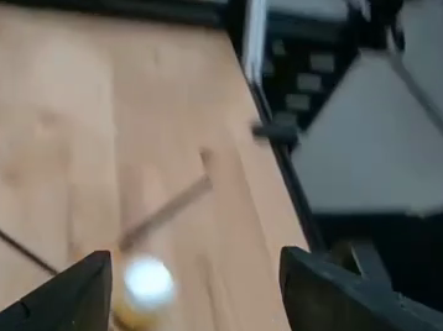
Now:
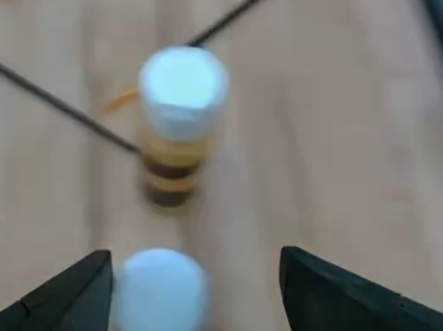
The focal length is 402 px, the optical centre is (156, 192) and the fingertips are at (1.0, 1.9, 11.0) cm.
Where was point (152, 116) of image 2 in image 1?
[125, 295]
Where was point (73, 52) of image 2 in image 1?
[58, 224]
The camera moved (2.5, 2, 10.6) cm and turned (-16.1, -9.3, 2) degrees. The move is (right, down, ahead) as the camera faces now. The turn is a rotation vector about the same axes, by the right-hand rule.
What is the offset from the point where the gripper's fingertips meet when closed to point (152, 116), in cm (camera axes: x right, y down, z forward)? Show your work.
Match in image 1: (125, 295)
Lens distortion: small
With the camera's turn undone = (125, 295) rotated by (16.1, 9.3, -2) degrees = (192, 180)
Shift in y = 180 - 116 = 64 px
Pixels from centre = 180 - 192 = -12 px
Depth = (focal length * move down - pixels from centre * move ahead) / shift = (402 * 2 - (-12) * 10.6) / 64 = (804 - (-127.2)) / 64 = 931.2 / 64 = 14.6 cm
Right of the camera = (x - centre x) * depth / focal length = (152 - 156) * 14.6 / 402 = -0.1 cm
Down from the camera = (y - centre y) * depth / focal length = (116 - 192) * 14.6 / 402 = -2.8 cm
From the fingertips = (right, down, depth) - fingertips = (-0.1, -2.8, 14.6) - (1.0, 1.9, 11.0) = (-1.1, -4.7, 3.6) cm
If I closed now, would that point be between the fingertips? no
